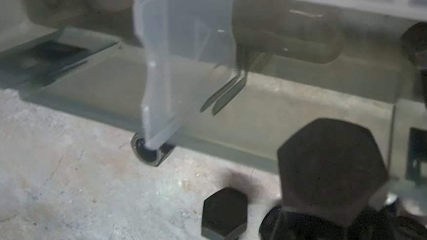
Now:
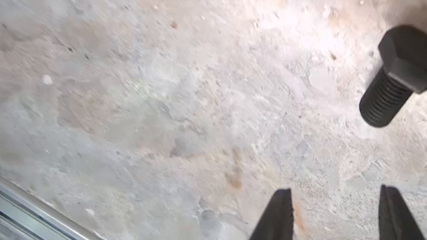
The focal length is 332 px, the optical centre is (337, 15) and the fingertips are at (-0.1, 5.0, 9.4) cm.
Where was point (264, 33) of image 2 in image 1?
[149, 200]
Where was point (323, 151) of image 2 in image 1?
out of view
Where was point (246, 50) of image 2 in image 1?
[142, 213]
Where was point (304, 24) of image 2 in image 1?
[170, 192]
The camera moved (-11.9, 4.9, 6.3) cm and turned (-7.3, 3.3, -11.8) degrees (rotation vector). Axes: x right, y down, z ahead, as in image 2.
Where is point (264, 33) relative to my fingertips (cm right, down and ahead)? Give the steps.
Match in image 1: (149, 200)
Lens distortion: small
With the camera's turn undone = (149, 200) rotated by (7.3, -3.3, 11.8) degrees = (104, 111)
Shift in x = 104 - 264 = -160 px
Pixels from centre = 104 - 337 = -233 px
Depth = (focal length × move right - pixels from centre × move ahead) / shift = (332 × (-11.9) - (-233) × 6.3) / (-160) = (-3950.8 - (-1467.9)) / (-160) = -2482.9 / (-160) = 15.5 cm
Right of the camera = (x - centre x) × depth / focal length = (264 - 337) × 15.5 / 332 = -3.4 cm
Down from the camera = (y - centre y) × depth / focal length = (33 - 15) × 15.5 / 332 = 0.8 cm
From the fingertips = (right, down, depth) - fingertips = (-3.4, 0.8, 15.5) - (-0.1, 5.0, 9.4) = (-3.3, -4.2, 6.1) cm
Between the fingers? no
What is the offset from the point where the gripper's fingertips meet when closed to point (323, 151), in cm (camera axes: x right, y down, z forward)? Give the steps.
Match in image 1: out of view, so can't triangulate
Depth by eye ≈ 17.2 cm
Right of the camera ≈ -0.7 cm
Down from the camera ≈ 6.5 cm
From the fingertips = (right, down, depth) - fingertips = (-0.7, 6.5, 17.2) - (-0.1, 5.0, 9.4) = (-0.6, 1.5, 7.8) cm
Between the fingers? no
